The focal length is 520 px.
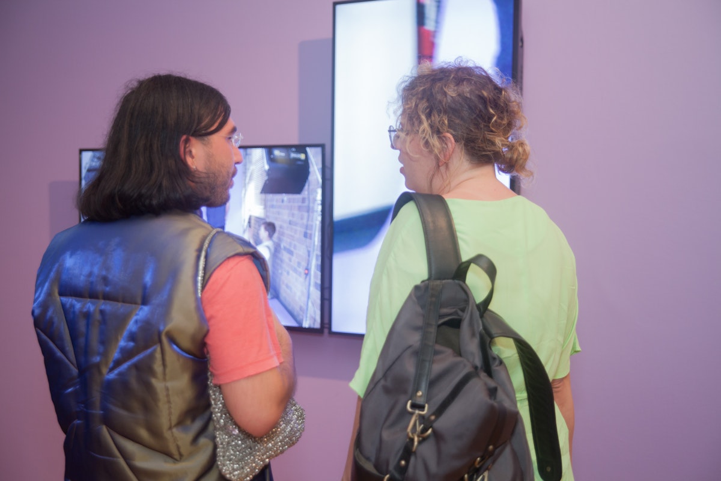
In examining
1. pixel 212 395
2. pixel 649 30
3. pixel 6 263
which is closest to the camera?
pixel 212 395

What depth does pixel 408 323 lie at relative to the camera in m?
0.87

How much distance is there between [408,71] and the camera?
6.30ft

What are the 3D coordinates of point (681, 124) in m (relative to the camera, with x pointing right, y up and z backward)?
(1.13, 0.41, -1.83)

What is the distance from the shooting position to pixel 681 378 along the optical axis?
1850 millimetres

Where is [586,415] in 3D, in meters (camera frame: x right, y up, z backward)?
(0.83, -0.64, -1.93)

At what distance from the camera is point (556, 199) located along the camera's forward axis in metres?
1.94

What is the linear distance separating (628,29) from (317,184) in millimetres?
1256

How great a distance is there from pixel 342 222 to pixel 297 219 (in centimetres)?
20

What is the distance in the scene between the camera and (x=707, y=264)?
1.82 metres

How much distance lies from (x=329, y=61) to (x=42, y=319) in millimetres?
1511

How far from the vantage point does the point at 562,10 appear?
6.31 feet

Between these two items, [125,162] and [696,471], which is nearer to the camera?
[125,162]

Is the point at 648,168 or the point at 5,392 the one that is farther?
the point at 5,392

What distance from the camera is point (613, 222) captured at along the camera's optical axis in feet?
6.22

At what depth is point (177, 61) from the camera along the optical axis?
2.41 meters

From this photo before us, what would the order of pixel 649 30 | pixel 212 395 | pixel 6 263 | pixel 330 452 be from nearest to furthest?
pixel 212 395
pixel 649 30
pixel 330 452
pixel 6 263

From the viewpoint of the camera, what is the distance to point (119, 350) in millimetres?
990

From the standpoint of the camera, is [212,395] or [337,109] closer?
[212,395]

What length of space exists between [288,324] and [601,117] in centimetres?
142

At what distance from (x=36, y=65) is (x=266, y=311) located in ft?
7.99

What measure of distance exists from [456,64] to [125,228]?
779 millimetres

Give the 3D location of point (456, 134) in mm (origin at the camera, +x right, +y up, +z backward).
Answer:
(190, 209, -1029)
